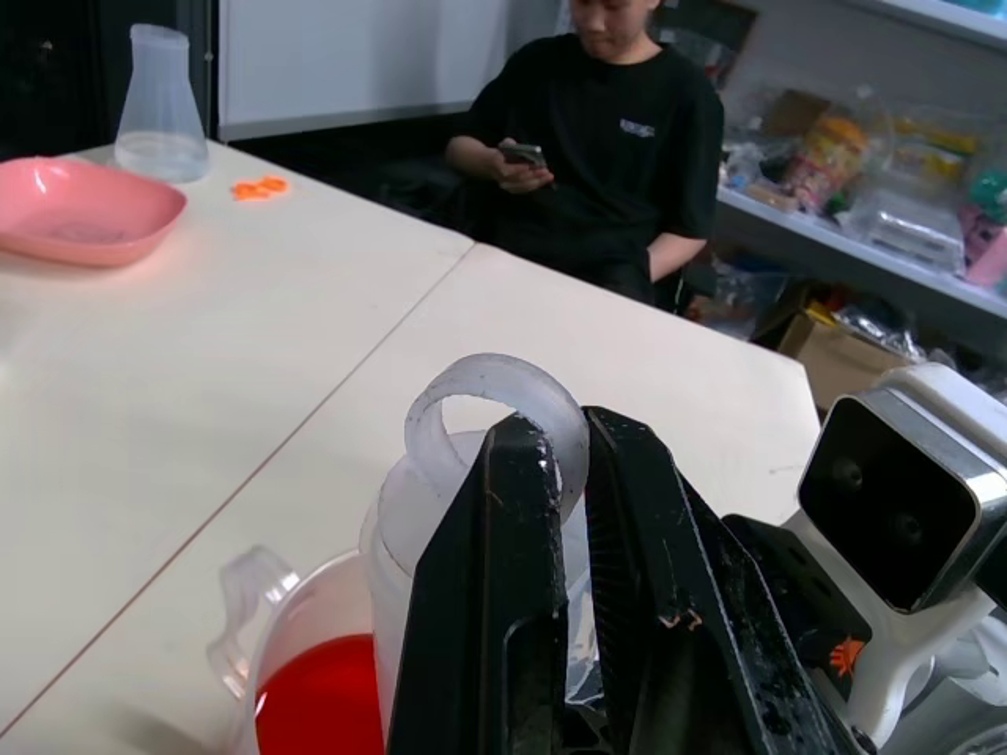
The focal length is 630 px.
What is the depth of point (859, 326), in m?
1.448
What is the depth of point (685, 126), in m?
1.137
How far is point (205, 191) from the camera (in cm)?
63.3
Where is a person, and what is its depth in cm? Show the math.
Pixel: (608, 140)
Edge pixels: (483, 88), (716, 176)
Size in the image = √((716 − 483)² + (176 − 88)²) = 249 px
Real size ≈ 50.3 cm
Distance = focal length × real size ÷ size in the image = 630 × 50.3 ÷ 249 = 127.3 cm
